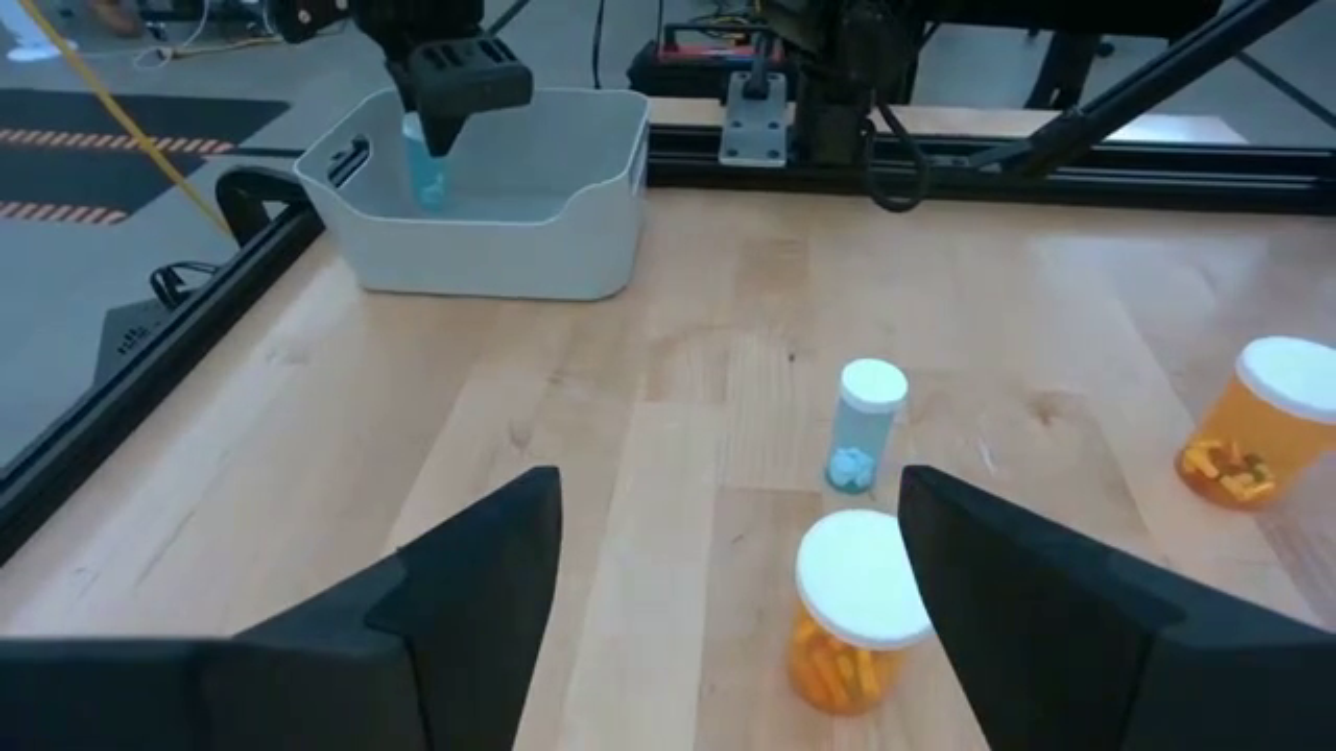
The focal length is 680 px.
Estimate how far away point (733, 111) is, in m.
0.556
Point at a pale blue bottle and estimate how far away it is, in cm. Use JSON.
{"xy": [873, 384], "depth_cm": 27.2}
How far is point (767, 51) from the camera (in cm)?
60.0
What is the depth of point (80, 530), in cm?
29.7
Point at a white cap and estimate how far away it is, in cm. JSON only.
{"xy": [856, 574], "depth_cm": 20.4}
